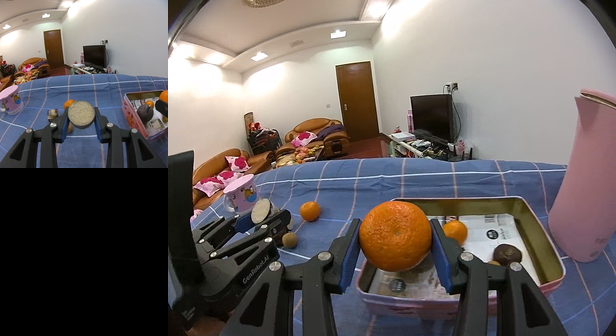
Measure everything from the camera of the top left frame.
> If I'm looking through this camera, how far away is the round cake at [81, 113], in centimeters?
9.3 cm
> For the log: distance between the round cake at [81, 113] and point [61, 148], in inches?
4.4 in
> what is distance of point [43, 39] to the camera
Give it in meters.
3.369 m
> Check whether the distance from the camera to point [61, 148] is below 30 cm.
yes
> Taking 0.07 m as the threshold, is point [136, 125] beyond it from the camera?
yes
